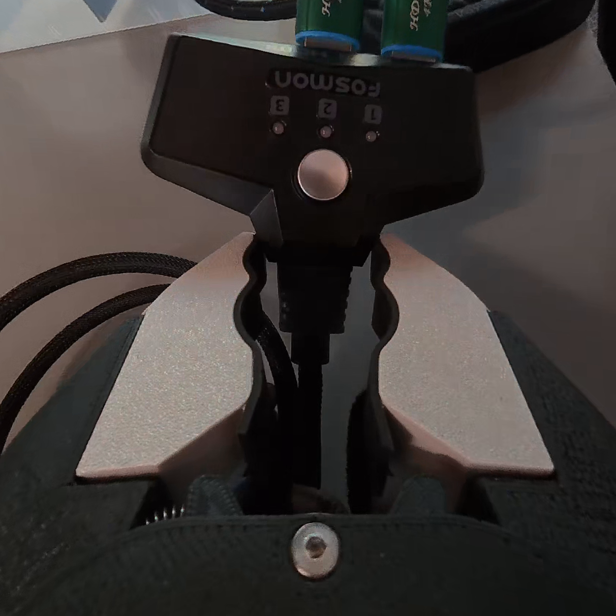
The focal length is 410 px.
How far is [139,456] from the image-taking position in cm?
6.7

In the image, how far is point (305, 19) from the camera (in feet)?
0.349

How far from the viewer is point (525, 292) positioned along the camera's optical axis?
0.478 ft

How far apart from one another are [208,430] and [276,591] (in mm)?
27

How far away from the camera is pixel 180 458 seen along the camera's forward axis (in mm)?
67

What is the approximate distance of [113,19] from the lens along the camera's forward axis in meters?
0.284

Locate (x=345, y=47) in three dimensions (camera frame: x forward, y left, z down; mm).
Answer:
(109, -11, -75)

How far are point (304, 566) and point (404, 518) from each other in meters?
0.014

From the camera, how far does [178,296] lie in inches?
3.87

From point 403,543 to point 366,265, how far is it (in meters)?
0.126

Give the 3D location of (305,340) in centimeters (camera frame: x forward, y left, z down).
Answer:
(12.6, 0.1, 0.9)

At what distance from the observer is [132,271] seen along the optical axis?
0.153m

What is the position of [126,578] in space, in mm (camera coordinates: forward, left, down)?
(51, 21, 31)

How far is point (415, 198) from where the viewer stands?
0.365 feet

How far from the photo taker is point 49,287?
0.144 m
